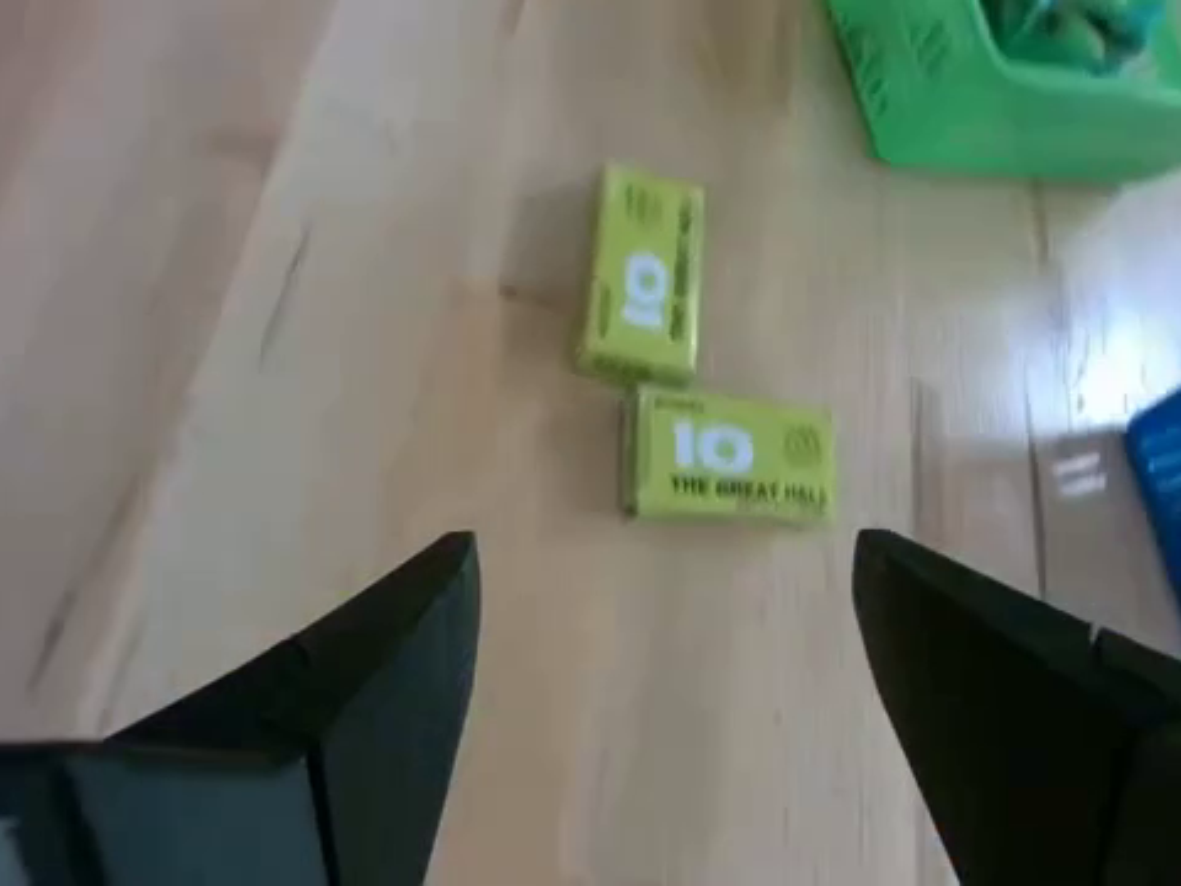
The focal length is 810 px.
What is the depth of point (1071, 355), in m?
0.26
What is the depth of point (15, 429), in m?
0.15
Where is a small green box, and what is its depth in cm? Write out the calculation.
Location: (640, 335)
Endpoints: (594, 270), (698, 286)
Apparent span = √((698 - 594)² + (286 - 270)²) = 105 px
Real span ≈ 2.7 cm
Distance = focal length · real span / apparent span = 810 · 2.7 / 105 = 20.8 cm
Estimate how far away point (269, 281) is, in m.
0.18
